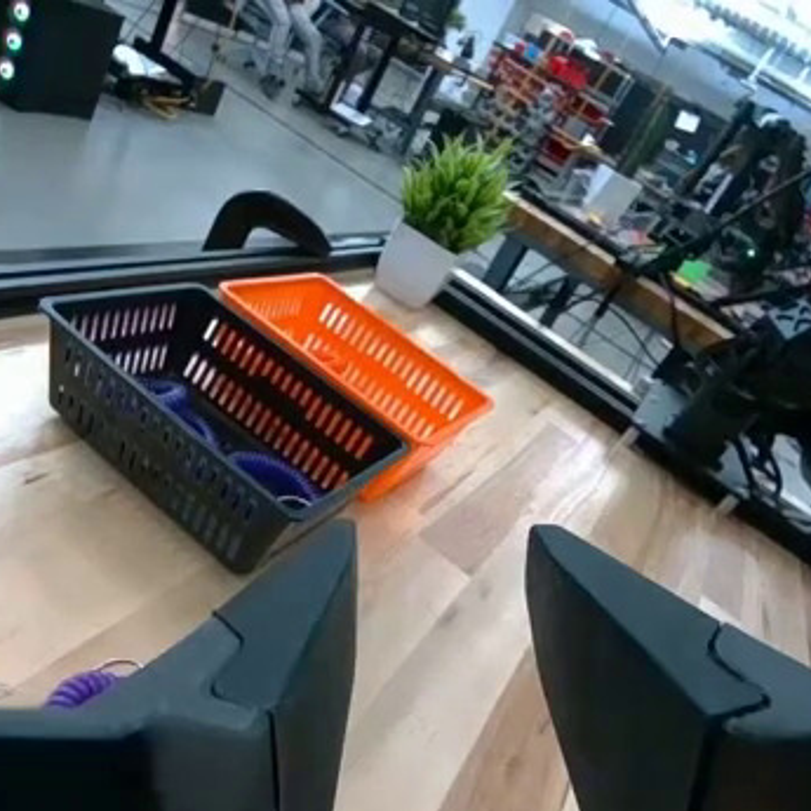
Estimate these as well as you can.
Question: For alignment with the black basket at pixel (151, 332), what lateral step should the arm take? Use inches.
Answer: 5.4 in left

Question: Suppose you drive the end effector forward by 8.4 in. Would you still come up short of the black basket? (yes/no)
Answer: yes

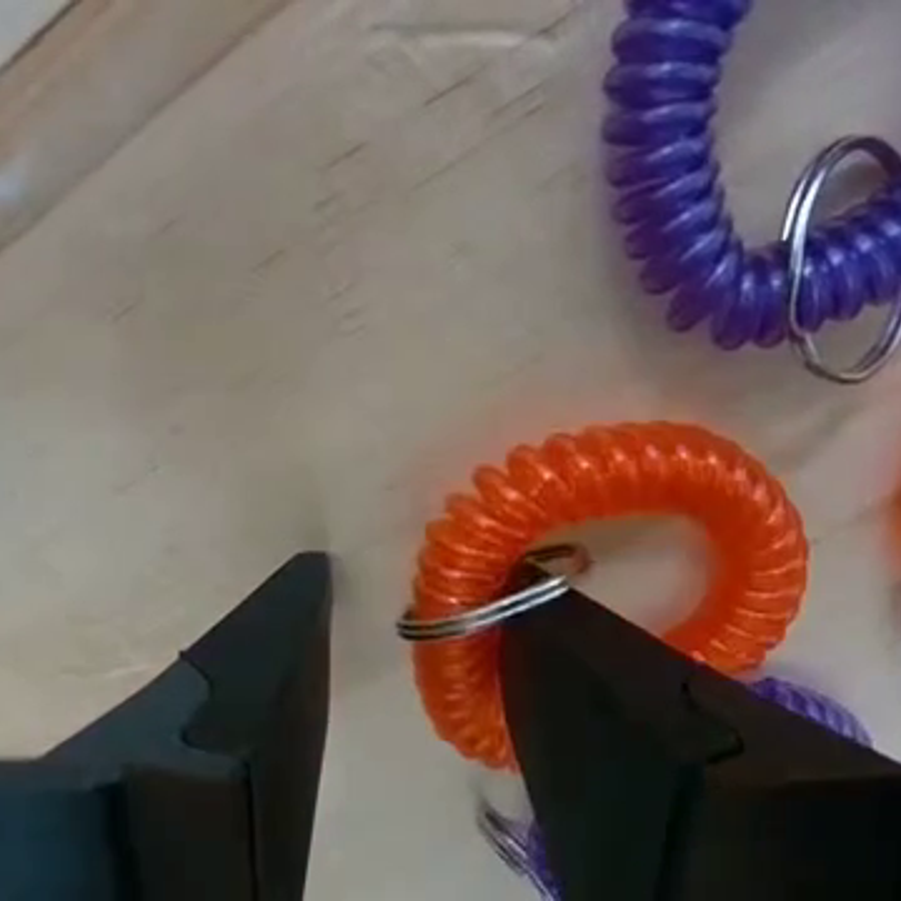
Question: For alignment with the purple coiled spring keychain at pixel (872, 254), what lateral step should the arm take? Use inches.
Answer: 1.6 in right

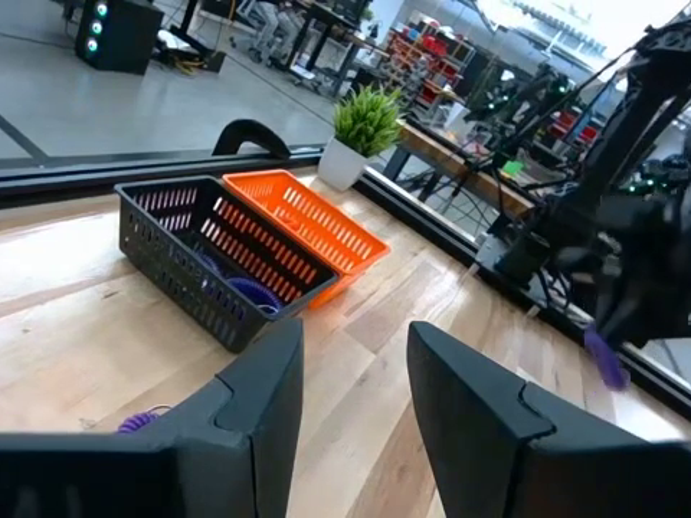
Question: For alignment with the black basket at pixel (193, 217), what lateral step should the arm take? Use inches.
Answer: 5.1 in left

